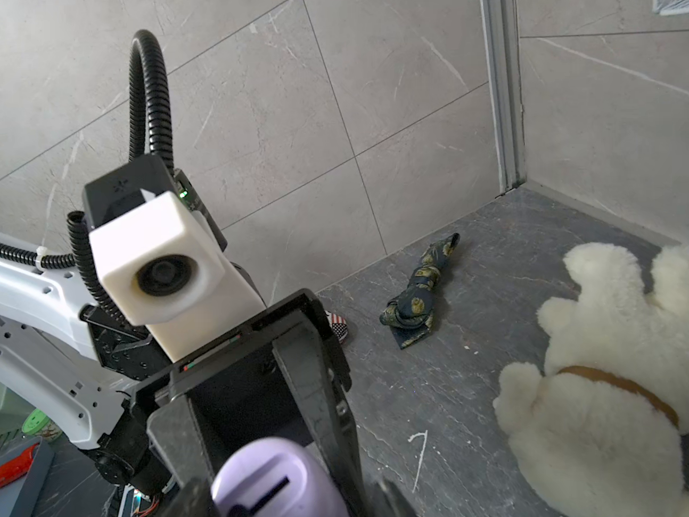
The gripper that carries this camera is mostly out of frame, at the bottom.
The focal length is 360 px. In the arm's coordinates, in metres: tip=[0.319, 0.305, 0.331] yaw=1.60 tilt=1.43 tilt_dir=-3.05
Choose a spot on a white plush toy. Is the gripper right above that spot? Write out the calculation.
White plush toy: at (671, 355)
Spot straight below the gripper: (297, 495)
Offset right in the image ≈ 0.234 m
Offset up in the image ≈ 0.158 m
Image right, in the arm's axes = (cos(yaw), sin(yaw)) = (cos(1.60), sin(1.60)) = (-0.029, 1.000)
Image up, in the arm's axes = (-sin(yaw), cos(yaw)) = (-1.000, -0.029)
Move = offset right × image right + offset up × image up = 0.234 × (-0.029, 1.000) + 0.158 × (-1.000, -0.029) = (-0.165, 0.229) m
Goal = tip + move = (0.319, 0.305) + (-0.165, 0.229) = (0.154, 0.534) m
Length of the move = √((-0.165)² + 0.229²) = 0.282 m
Lined up (within 0.02 m)? 0.282 ≥ 0.02, so no
